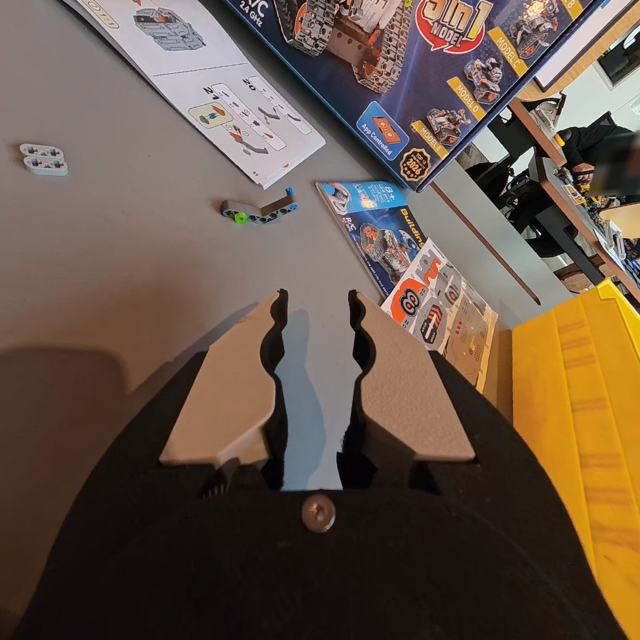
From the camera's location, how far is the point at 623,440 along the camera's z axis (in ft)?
0.632

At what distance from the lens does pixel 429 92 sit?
0.265 meters

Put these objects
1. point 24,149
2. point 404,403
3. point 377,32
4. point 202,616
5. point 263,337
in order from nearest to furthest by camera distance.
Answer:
point 202,616 → point 404,403 → point 263,337 → point 24,149 → point 377,32

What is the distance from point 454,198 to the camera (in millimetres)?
434

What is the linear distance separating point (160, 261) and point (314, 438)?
0.130 metres

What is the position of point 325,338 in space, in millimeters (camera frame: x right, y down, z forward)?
(4, 13, 194)

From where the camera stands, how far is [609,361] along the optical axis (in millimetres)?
232

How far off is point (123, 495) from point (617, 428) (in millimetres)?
293

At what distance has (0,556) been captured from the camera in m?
0.091

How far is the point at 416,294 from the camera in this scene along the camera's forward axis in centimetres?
26.8

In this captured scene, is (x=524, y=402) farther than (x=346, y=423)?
Yes

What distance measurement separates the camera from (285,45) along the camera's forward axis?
266 mm

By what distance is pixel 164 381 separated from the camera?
0.133 metres

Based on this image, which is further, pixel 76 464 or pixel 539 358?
pixel 539 358

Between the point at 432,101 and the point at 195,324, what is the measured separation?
298 mm

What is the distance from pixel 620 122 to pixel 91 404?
5.009m

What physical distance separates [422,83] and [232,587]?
35.9cm

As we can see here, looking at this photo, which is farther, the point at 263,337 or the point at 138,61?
the point at 138,61

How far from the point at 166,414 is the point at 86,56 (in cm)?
24.6

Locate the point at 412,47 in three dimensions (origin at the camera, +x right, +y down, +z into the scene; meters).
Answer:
(0.084, -0.245, 0.251)

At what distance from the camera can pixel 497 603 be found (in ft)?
0.133

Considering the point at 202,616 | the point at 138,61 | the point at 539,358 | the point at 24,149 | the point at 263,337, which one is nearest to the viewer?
the point at 202,616

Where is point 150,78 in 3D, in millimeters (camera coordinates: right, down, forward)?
(-118, -167, 196)
